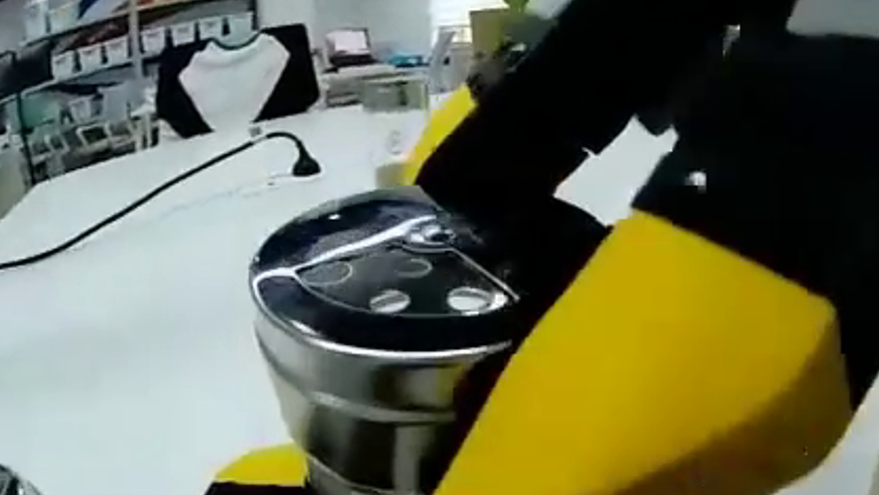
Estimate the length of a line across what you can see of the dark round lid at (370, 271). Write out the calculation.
Physical size: about 3.4 cm
Endpoints: (251, 271), (498, 271)
Size in the image = 498 - 251 = 247 px
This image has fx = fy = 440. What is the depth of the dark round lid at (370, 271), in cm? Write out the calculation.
Distance = focal length * physical size / size in the image = 440 * 3.4 / 247 = 6.1 cm
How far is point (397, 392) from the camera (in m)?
0.048
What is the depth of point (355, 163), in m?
0.578
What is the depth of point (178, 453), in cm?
15.5
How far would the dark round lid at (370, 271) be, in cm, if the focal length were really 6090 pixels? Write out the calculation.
Distance = focal length * physical size / size in the image = 6090 * 3.4 / 247 = 83.8 cm
